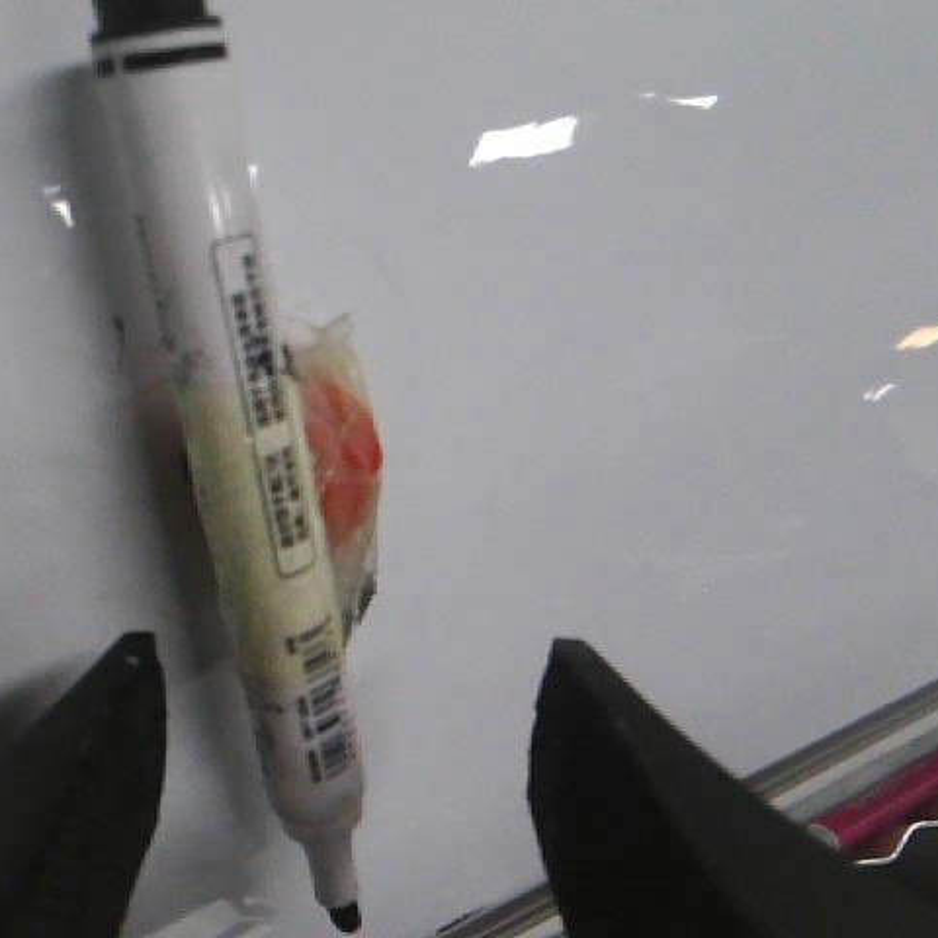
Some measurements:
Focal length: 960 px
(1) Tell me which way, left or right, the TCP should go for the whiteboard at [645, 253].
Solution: Pretty sure it's right.
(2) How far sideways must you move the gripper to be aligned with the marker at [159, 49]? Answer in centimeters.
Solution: That's 2.1cm to the left.
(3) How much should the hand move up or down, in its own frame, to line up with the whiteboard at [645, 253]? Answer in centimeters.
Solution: Move 4.1cm up.
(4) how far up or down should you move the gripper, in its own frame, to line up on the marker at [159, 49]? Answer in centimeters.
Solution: It's 7.3cm up in the gripper's frame.
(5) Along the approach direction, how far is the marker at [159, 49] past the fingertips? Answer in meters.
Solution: Still 0.015m.
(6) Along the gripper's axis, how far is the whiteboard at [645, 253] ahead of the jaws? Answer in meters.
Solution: Approx. 0.073m.
